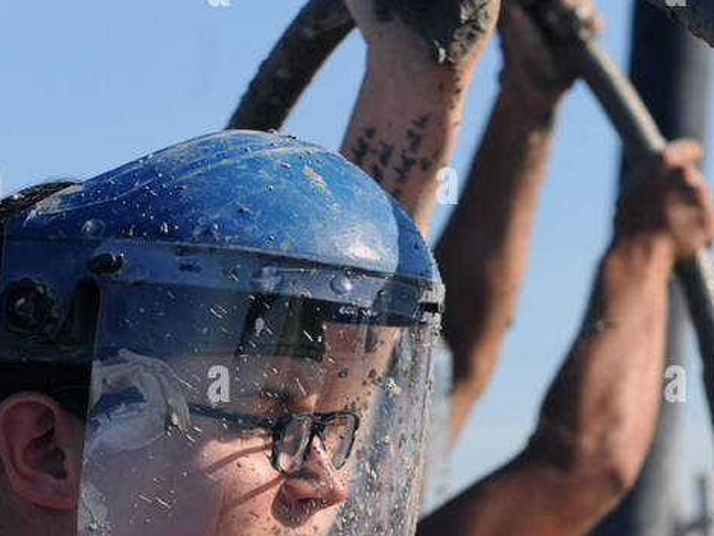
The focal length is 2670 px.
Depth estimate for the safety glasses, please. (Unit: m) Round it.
As far as I can tell, the safety glasses are 1.7 m from the camera.
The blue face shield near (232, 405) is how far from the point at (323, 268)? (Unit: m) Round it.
The estimated distance from the blue face shield near (232, 405) to the point at (323, 268) is 0.1 m.
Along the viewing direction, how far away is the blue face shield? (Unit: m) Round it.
The blue face shield lies at roughly 1.7 m from the camera.
